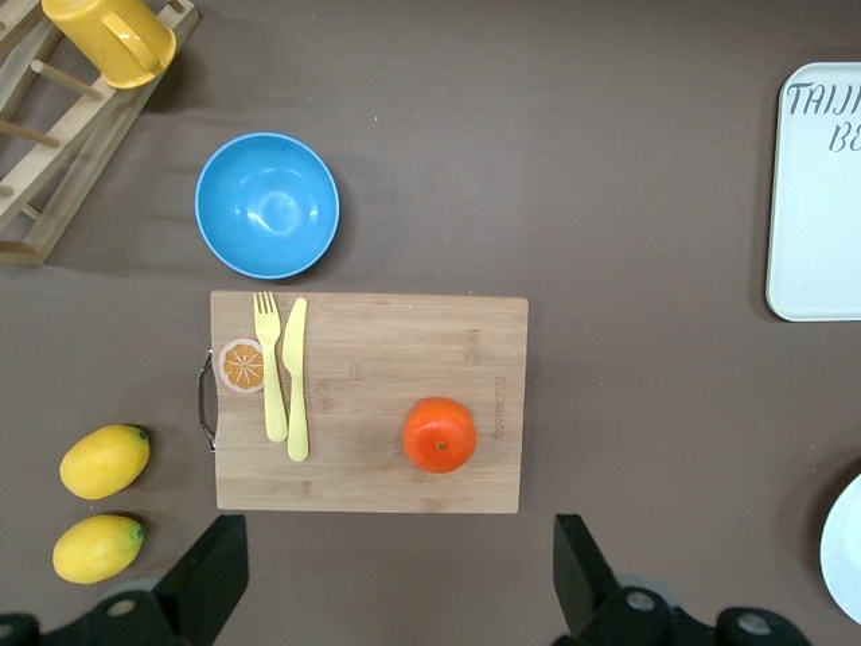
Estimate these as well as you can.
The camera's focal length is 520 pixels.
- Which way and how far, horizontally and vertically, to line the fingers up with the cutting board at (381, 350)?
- 46 mm to the left / 6 mm up
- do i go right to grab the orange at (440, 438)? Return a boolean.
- true
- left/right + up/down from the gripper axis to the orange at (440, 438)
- 15 mm to the right / 71 mm down
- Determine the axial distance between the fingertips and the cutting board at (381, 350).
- roughly 381 mm
